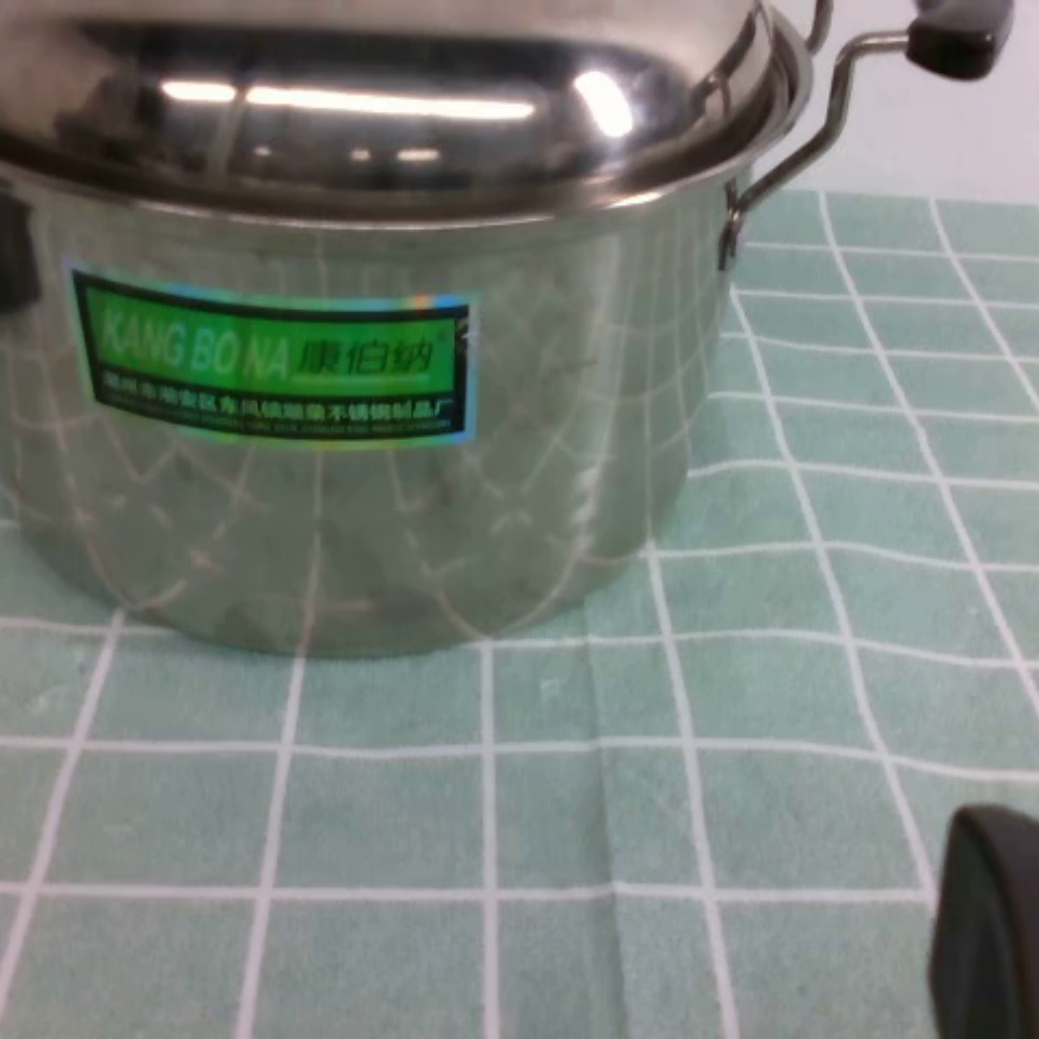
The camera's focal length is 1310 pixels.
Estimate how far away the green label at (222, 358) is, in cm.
27.7
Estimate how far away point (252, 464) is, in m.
0.293
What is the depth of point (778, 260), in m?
0.524
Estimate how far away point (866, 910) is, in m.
0.293
